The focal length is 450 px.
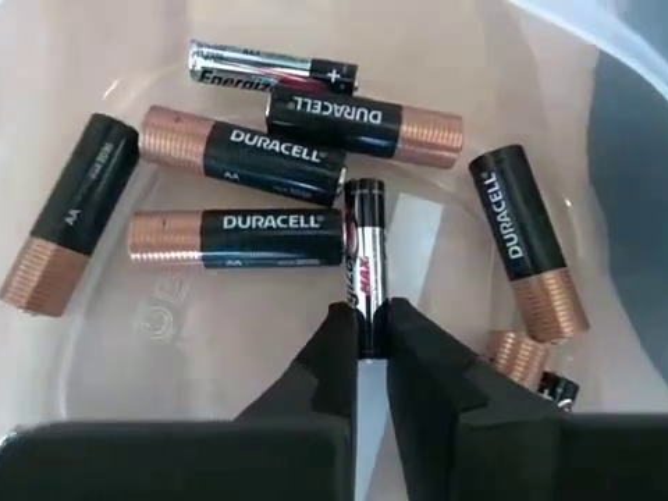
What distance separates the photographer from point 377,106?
105 millimetres

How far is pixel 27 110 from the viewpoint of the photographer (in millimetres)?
115

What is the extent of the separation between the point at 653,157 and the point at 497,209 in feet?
0.166

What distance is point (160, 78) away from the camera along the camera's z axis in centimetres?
11.9

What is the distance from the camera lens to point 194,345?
11.0 centimetres

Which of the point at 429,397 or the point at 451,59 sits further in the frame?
the point at 451,59

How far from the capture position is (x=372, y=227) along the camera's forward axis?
101 millimetres

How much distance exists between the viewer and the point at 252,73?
0.109m

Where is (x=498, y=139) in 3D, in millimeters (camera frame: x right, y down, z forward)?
(44, -29, 121)

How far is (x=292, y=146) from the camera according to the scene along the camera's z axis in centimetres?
10.3

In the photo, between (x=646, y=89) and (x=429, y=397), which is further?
(x=646, y=89)

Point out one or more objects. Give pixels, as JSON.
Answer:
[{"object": "clear tub", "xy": [663, 155]}]

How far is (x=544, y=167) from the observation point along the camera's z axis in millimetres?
121

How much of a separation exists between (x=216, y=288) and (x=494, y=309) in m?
0.070

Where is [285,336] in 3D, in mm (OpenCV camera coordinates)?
(-12, 21, 110)

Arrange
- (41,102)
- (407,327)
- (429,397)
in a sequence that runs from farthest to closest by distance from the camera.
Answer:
(41,102), (407,327), (429,397)

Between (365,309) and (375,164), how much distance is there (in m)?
0.039

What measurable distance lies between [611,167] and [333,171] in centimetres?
7.8
